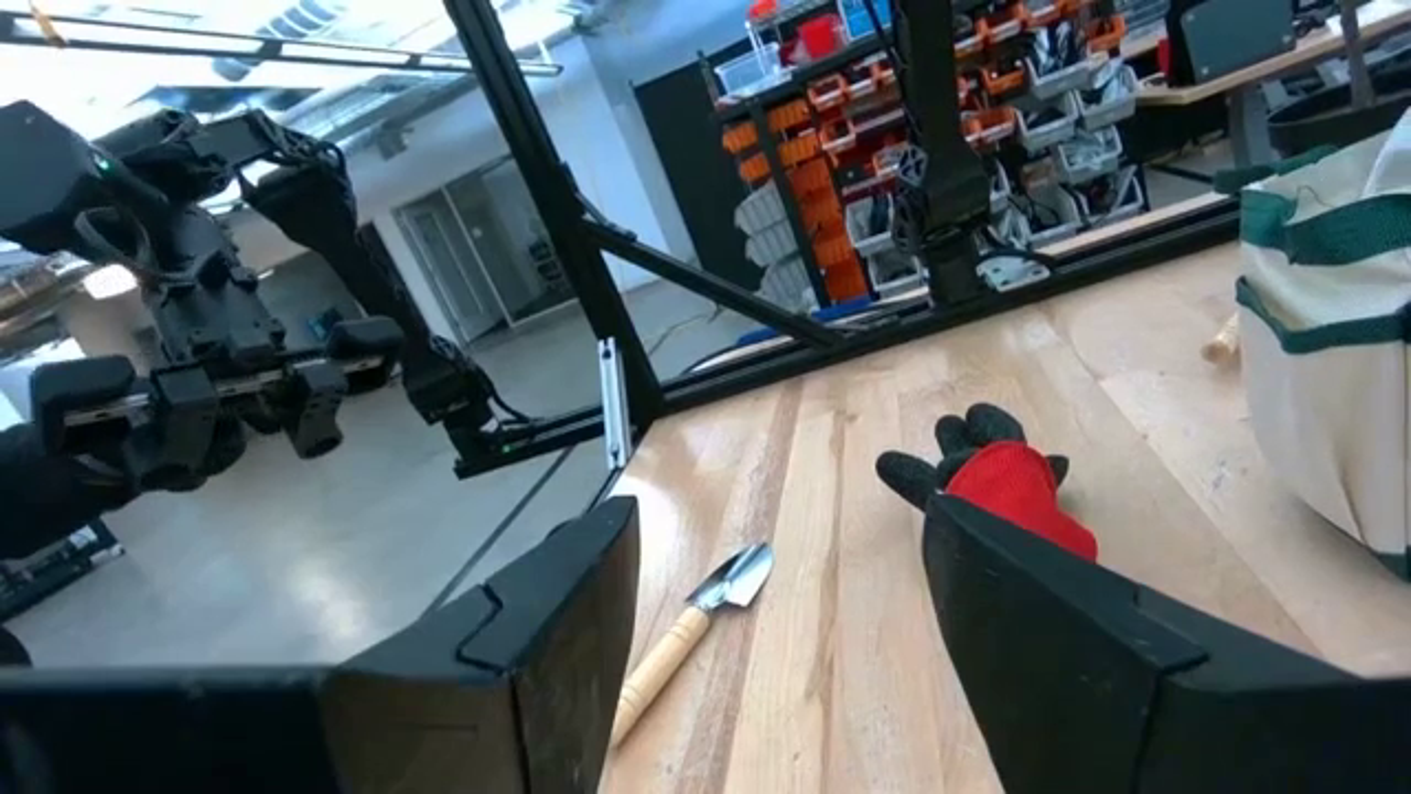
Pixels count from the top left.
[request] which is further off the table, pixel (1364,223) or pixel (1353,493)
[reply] pixel (1364,223)
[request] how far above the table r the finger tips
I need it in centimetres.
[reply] 19.5
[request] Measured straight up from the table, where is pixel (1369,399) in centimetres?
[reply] 8.8
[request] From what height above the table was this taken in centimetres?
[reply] 24.9
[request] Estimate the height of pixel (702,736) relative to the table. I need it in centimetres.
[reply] 0.0
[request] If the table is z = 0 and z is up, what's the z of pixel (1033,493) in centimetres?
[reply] 5.9
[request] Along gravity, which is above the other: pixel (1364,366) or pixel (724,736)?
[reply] pixel (1364,366)
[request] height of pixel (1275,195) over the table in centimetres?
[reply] 15.3
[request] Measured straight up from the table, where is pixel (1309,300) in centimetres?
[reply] 12.1
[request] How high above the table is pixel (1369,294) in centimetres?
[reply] 12.2
